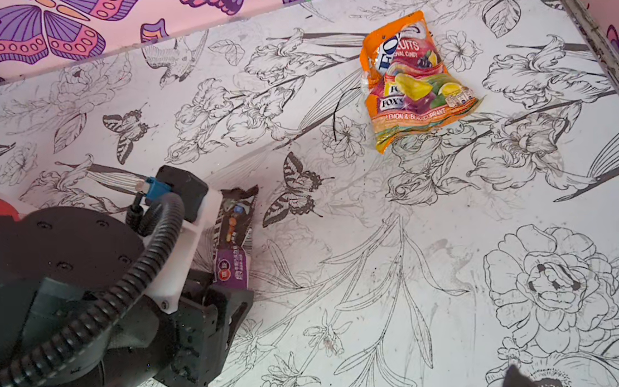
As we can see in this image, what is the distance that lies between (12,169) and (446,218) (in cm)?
58.1

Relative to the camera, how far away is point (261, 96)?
498 millimetres

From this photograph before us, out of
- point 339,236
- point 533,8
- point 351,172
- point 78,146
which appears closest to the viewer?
point 339,236

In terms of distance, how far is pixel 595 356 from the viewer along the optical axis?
299 mm

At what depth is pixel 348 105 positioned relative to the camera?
0.462 meters

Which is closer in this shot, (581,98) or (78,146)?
(581,98)

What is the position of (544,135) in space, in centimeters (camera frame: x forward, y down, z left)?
(39.0, -5.7, -24.7)

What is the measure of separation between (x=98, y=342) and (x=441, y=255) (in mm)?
289

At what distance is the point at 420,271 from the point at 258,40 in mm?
380

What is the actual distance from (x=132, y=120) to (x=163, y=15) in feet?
0.591

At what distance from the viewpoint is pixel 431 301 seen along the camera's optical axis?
13.55 inches

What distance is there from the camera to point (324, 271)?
37.8 centimetres

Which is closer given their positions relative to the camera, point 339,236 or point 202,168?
point 339,236

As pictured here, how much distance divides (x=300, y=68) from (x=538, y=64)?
0.944ft

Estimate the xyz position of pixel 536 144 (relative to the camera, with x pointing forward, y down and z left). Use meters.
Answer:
(0.388, -0.048, -0.237)

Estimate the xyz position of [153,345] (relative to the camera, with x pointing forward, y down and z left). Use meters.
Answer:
(0.249, 0.092, 0.102)

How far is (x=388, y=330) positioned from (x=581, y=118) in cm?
29.0

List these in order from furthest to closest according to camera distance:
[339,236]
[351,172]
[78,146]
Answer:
1. [78,146]
2. [351,172]
3. [339,236]

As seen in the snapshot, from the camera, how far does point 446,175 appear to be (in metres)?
0.395

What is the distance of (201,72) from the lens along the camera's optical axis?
543mm

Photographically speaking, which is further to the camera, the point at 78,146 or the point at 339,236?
the point at 78,146

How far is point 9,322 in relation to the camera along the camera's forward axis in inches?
6.18

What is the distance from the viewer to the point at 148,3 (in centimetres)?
57.7
